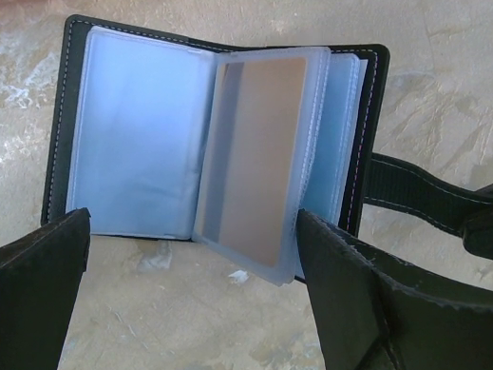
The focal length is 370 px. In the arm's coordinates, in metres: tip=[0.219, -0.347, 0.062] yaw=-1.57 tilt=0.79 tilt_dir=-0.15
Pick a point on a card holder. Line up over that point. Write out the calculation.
Card holder: pixel (188, 139)
Going straight down, the gripper lands at: (184, 201)
Error right in the image ≈ 0.002 m
Error up in the image ≈ 0.031 m
Image right, in the arm's axes = (cos(yaw), sin(yaw)) = (cos(-1.57), sin(-1.57)) = (0.001, -1.000)
Image up, in the arm's axes = (-sin(yaw), cos(yaw)) = (1.000, 0.001)
Move = error right × image right + error up × image up = 0.002 × (0.001, -1.000) + 0.031 × (1.000, 0.001) = (0.031, -0.002) m
Target = tip + move = (0.219, -0.347) + (0.031, -0.002) = (0.250, -0.349) m
Length of the move = √(0.031² + (-0.002)²) = 0.031 m
Lined up before the move (within 0.02 m)? 0.031 ≥ 0.02, so no
